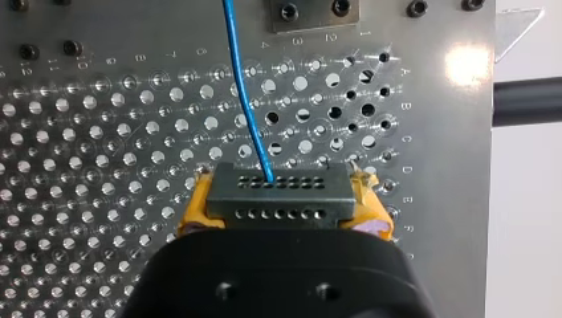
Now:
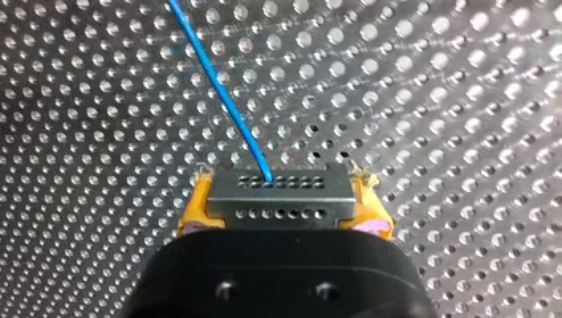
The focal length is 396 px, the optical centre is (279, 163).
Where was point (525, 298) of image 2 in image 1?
out of view
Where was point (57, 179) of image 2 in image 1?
out of view
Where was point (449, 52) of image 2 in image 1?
[112, 285]
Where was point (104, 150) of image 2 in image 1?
out of view
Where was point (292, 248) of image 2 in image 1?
on the gripper
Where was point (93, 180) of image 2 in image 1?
out of view
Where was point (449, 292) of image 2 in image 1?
out of view
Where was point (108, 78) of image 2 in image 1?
out of view
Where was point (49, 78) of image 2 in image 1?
out of view
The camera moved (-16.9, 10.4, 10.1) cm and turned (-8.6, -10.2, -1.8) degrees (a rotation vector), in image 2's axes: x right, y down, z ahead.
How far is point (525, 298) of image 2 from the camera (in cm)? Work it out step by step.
Same point in image 1: out of view, so can't triangulate
Depth by eye ≈ 27.5 cm
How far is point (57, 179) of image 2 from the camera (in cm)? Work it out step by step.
Same point in image 1: out of view, so can't triangulate
Depth by eye ≈ 36.7 cm
